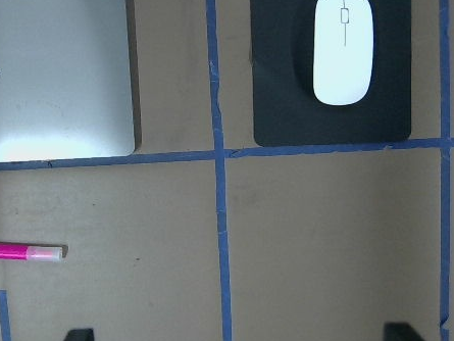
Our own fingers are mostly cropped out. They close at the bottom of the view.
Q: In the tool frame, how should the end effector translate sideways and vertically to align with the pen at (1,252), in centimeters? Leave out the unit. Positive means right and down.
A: -23, 8
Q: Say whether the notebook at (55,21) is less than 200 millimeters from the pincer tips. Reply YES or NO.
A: NO
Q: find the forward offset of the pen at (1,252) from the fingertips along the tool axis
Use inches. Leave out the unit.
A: 14
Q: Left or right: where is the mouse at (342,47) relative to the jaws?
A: right
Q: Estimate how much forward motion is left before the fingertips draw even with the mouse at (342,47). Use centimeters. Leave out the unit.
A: 33
